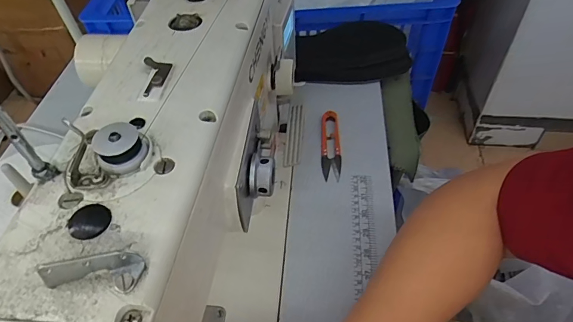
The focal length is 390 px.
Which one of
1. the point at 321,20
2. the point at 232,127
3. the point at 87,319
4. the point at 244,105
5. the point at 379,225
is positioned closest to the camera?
the point at 87,319

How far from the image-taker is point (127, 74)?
11.08 inches

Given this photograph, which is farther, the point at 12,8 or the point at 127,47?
the point at 12,8

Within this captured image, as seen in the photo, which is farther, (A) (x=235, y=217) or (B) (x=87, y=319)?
(A) (x=235, y=217)

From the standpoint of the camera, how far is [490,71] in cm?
145.7

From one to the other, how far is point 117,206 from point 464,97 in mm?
1608

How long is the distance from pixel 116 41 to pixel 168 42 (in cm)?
14.4

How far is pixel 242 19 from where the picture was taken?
1.081 ft

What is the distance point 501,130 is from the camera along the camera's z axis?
1514 mm

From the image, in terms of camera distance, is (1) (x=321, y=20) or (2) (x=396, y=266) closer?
(2) (x=396, y=266)

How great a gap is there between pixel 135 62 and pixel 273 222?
244 mm

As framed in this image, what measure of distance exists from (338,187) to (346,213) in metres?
0.04

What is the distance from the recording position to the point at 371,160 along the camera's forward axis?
531 millimetres

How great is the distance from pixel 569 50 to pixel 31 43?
77.00 inches

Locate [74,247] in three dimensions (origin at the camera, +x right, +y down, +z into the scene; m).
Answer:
(-0.104, 0.043, 0.194)

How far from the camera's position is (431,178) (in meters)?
0.91

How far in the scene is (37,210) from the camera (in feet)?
0.69

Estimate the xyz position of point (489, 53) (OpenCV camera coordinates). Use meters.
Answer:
(0.714, -0.379, 1.391)

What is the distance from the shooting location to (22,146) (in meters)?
0.21

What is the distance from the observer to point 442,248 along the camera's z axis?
1.014ft

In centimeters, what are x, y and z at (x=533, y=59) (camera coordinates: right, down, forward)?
(80.6, -33.1, 129.5)

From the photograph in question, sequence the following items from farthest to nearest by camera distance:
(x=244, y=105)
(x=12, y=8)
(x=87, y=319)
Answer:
1. (x=12, y=8)
2. (x=244, y=105)
3. (x=87, y=319)

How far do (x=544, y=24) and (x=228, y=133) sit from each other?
128.6cm
